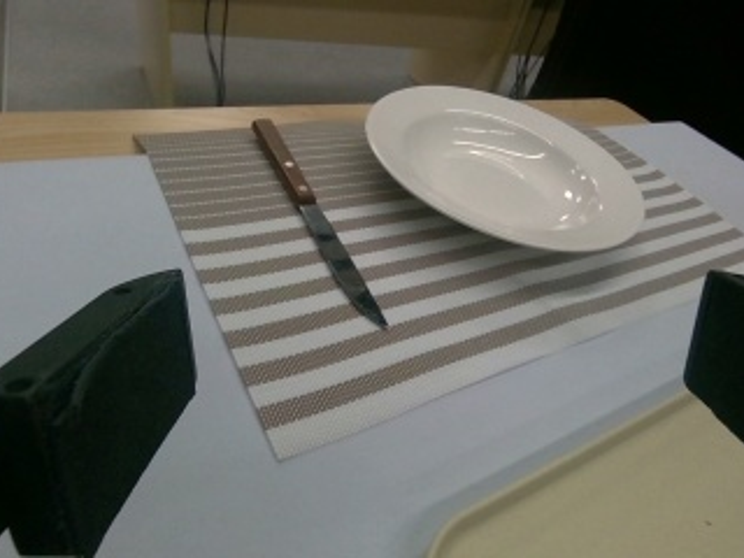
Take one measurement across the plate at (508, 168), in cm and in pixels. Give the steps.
Real span ≈ 21.0 cm
Edge pixels: (374, 103), (634, 233)
Apparent span = √((634 - 374)² + (233 - 103)²) = 291 px
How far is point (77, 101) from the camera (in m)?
1.605
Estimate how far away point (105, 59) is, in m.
1.838
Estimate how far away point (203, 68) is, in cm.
182.4
